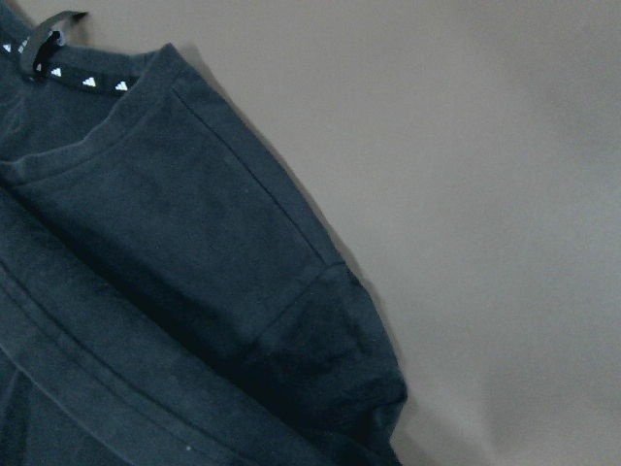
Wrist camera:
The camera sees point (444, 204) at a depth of 19.6 centimeters.
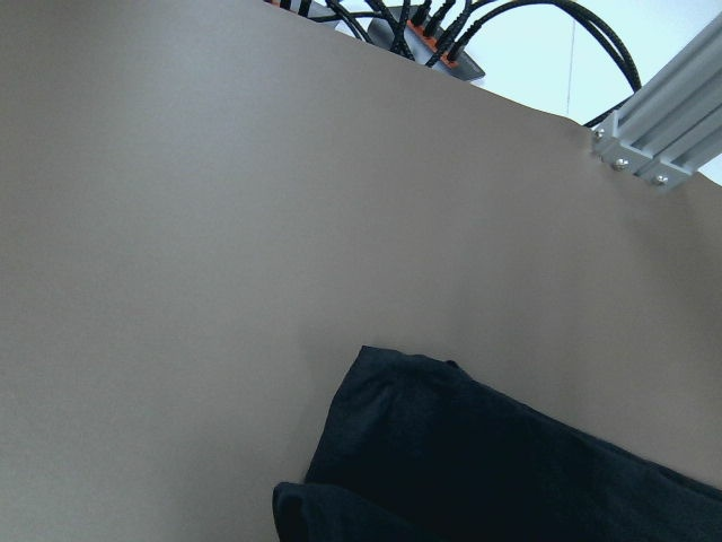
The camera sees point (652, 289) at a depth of 34.8 centimeters.
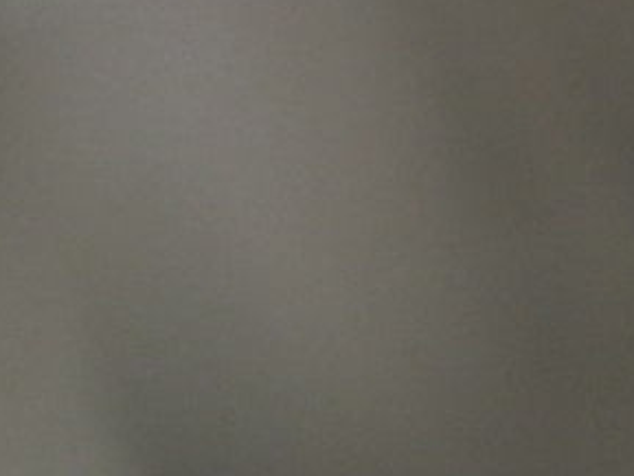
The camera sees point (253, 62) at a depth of 28.2 centimeters.
